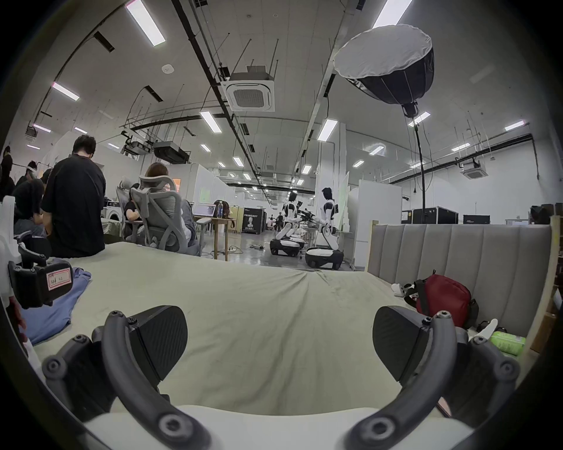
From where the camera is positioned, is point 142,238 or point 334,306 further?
point 142,238

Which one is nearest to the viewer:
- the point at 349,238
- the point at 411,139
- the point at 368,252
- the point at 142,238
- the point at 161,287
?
the point at 161,287

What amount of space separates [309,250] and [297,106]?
4791 millimetres

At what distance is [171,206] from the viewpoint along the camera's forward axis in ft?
3.36

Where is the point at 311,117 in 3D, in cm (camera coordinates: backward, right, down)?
(-440.5, 91.1, -330.3)

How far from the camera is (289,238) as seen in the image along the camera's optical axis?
4.20m

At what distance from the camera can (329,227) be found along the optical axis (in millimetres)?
3076

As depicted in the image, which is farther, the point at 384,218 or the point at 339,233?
the point at 339,233

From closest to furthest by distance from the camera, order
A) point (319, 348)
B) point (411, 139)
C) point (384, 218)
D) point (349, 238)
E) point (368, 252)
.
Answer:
1. point (319, 348)
2. point (368, 252)
3. point (384, 218)
4. point (349, 238)
5. point (411, 139)

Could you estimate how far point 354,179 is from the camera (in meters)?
6.41

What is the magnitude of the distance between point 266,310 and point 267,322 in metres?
0.07

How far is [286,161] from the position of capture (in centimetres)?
758.2

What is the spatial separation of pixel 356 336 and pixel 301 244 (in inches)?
146.46

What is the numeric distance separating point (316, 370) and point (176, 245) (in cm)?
131.7

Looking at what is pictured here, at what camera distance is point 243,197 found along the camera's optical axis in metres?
7.48

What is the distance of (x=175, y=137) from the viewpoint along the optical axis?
562.5 centimetres

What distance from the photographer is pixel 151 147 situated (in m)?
5.16

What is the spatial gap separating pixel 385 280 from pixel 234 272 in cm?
87.3

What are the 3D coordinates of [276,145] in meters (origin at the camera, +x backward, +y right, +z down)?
(-6.821, -0.206, -3.533)

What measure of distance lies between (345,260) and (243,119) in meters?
6.26

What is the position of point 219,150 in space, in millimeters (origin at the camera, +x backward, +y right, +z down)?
(-6921, -2873, -3492)

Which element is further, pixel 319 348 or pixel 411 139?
pixel 411 139

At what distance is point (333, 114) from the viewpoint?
16.543ft
